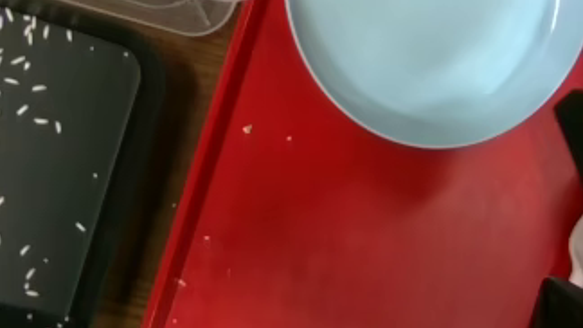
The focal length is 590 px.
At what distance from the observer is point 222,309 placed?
0.337m

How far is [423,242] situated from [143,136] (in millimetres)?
179

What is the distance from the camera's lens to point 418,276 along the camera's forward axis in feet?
1.207

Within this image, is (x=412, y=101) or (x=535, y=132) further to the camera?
(x=535, y=132)

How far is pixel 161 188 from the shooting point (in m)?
0.313

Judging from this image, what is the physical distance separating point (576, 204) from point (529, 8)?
0.431ft

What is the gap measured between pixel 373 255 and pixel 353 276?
1.7 centimetres

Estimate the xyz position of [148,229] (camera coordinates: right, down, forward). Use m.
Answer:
(-0.077, 0.035, 0.315)

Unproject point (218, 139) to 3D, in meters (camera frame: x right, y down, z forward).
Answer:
(-0.039, -0.013, 0.311)

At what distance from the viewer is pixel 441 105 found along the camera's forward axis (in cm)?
34.5

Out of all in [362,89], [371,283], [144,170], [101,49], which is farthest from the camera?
[371,283]

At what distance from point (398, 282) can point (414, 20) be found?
15.5 centimetres

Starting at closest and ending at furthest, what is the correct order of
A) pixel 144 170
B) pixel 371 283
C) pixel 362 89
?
pixel 144 170
pixel 362 89
pixel 371 283

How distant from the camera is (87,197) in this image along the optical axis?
303 millimetres

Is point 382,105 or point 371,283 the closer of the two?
point 382,105

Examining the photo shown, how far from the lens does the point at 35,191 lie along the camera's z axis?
0.294 m

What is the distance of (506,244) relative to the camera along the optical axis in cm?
38.1

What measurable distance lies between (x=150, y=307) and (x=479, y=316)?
0.207 metres

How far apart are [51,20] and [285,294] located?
0.198 m

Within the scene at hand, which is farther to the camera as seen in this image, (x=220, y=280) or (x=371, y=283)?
(x=371, y=283)

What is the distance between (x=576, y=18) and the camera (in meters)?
0.346

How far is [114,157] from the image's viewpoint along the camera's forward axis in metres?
0.302

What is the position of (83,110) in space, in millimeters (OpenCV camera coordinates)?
(-107, -27, 292)
